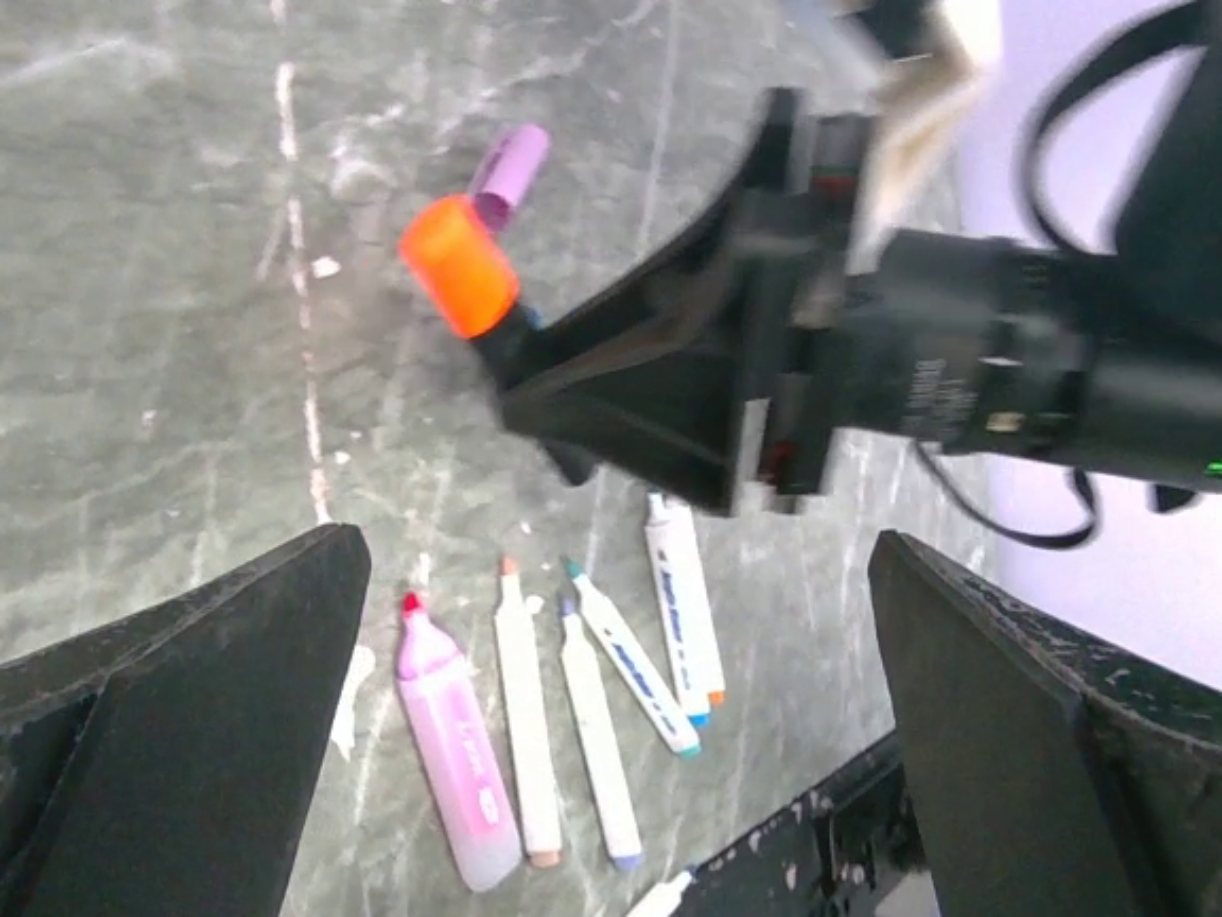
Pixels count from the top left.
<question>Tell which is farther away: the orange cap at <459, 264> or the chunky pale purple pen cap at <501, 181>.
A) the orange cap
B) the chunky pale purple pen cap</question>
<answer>B</answer>
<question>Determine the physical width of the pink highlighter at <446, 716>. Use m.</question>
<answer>0.022 m</answer>
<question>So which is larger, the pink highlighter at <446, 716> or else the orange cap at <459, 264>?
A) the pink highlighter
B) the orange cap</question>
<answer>A</answer>
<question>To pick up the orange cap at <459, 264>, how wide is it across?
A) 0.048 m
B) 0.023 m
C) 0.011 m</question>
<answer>B</answer>
